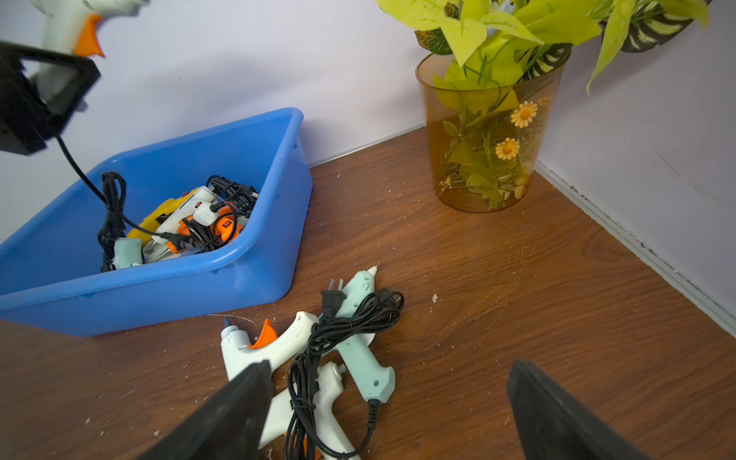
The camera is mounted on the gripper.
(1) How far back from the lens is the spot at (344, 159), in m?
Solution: around 0.561 m
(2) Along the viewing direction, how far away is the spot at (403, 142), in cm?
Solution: around 55.4 cm
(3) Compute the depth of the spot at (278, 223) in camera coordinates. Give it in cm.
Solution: around 33.0 cm
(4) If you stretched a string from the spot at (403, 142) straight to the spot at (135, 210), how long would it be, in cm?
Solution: around 54.4 cm
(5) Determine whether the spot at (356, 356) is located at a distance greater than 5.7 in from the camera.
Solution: yes
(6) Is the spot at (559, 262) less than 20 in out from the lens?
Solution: yes
